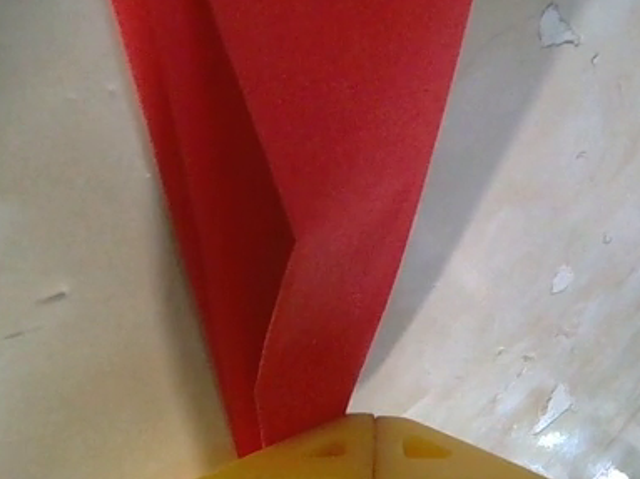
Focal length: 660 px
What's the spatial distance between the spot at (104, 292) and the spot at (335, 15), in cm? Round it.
around 3 cm
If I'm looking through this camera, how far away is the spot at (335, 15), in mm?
around 61 mm
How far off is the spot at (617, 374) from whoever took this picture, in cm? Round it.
around 18 cm
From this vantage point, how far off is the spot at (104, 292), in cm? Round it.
around 6 cm
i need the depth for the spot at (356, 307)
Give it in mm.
around 82 mm
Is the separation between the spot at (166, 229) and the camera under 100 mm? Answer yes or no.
yes
